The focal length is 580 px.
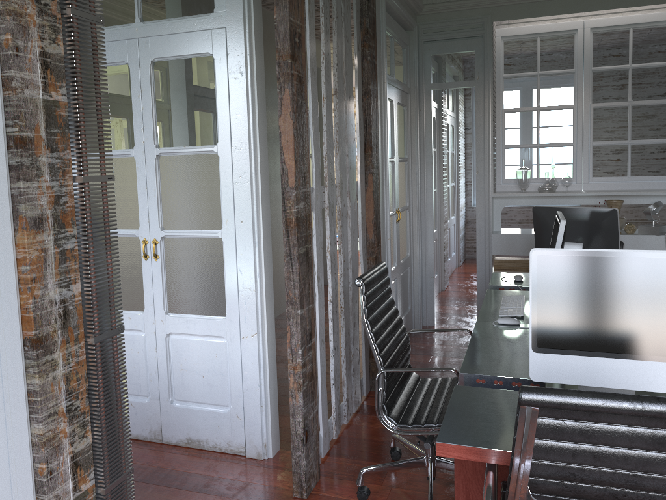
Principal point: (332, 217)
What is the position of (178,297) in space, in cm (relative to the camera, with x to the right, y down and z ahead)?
(-82, 42, 306)

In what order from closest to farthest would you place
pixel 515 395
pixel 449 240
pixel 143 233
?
pixel 515 395 → pixel 143 233 → pixel 449 240

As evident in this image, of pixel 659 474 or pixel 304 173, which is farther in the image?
pixel 304 173

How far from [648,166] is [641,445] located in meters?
4.35

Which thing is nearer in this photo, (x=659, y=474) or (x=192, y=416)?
(x=659, y=474)

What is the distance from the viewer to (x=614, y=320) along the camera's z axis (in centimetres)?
175

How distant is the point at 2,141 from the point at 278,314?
4742mm

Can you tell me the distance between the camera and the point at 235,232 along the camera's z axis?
2.90m

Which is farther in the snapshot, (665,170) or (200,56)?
(665,170)

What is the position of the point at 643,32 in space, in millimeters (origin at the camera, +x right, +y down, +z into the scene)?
(2601, -1552, 4823)

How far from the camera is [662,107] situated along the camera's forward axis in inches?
190

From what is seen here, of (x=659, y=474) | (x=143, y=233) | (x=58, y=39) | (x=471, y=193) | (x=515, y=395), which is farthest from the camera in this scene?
(x=471, y=193)

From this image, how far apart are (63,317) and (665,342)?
1.66m

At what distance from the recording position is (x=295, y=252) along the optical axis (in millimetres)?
2500

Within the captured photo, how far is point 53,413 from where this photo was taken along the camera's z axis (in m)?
1.34

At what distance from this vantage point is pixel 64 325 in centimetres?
137

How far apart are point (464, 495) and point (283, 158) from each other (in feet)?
4.80

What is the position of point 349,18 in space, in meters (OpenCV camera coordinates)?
(0.10, -1.16, 3.35)

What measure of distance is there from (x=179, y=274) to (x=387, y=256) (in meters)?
1.54

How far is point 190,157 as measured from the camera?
2.96 meters

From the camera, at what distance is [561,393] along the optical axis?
46.7 inches

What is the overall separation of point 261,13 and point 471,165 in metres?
6.34

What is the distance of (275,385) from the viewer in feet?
9.90
